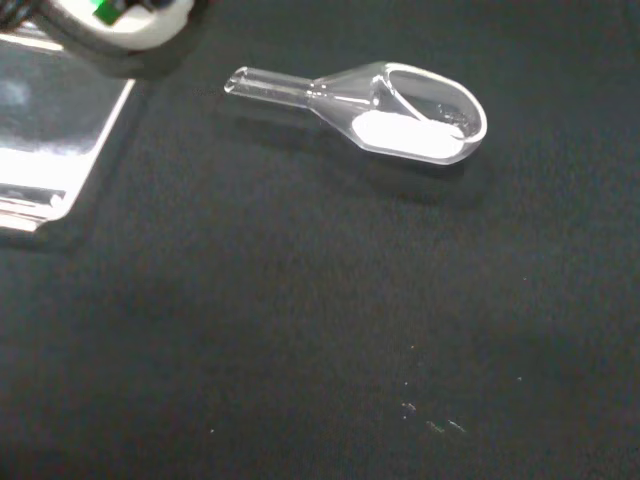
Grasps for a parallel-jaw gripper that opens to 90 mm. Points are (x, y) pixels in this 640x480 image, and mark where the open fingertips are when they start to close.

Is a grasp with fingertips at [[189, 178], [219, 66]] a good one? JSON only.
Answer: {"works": false, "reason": "slips"}

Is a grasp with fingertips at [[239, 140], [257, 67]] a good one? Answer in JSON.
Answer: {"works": false, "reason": "off_balance"}

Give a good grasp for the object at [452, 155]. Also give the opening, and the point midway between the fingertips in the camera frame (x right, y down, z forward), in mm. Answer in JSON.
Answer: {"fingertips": [[332, 165], [337, 67]], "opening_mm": 57, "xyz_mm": [5, -53, 252]}

